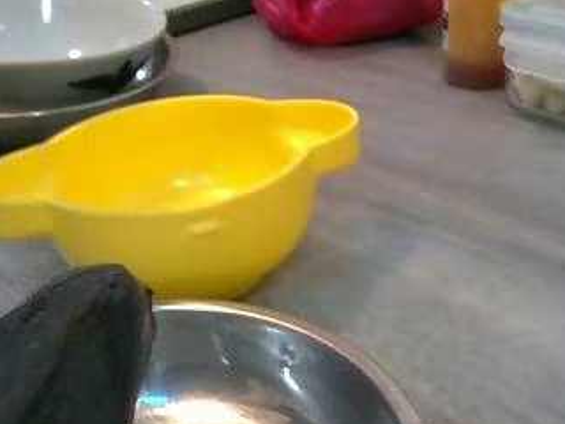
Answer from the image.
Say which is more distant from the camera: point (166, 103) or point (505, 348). point (166, 103)
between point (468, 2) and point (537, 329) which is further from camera point (468, 2)
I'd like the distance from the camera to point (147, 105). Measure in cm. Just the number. 32.7
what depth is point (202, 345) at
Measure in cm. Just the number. 23.2
